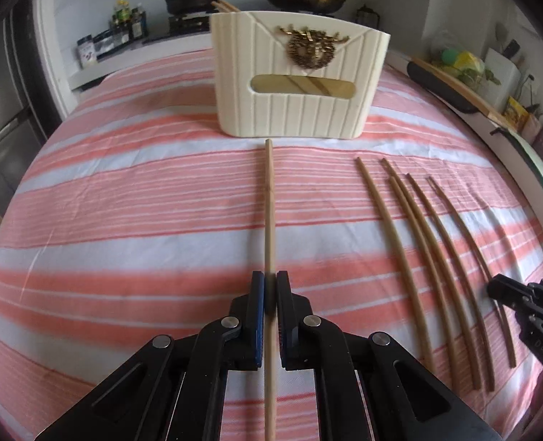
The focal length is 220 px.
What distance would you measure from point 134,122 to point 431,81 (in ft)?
2.137

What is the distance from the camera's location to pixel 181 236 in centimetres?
14.1

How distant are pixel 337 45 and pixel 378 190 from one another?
0.129m

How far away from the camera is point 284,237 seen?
5.74 inches

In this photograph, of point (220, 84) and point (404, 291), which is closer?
point (404, 291)

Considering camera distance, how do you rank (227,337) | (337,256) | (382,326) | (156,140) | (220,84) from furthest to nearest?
(156,140) > (220,84) > (337,256) > (382,326) > (227,337)

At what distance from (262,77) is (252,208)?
11.1 cm

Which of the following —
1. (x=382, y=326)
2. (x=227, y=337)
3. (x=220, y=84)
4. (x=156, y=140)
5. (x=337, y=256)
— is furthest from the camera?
(x=156, y=140)

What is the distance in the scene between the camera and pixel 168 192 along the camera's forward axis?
6.41 inches

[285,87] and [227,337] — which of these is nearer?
[227,337]

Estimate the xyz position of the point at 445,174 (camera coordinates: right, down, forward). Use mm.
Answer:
(210, -55, 204)

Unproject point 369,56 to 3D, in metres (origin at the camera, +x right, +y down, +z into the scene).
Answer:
(0.085, -0.141, 0.139)

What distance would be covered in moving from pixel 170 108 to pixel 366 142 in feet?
0.796

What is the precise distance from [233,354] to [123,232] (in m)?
0.128

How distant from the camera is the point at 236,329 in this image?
0.234 ft

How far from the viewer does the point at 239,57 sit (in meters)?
0.142

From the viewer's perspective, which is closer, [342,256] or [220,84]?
[342,256]

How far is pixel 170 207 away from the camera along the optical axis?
15.5cm

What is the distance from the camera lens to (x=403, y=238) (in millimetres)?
150

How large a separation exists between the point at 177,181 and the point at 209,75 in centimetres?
26.9

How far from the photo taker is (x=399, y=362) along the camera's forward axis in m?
0.051

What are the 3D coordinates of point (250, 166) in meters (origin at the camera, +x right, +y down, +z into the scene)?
(-0.018, -0.045, 0.182)

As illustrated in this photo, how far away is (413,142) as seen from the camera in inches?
9.18
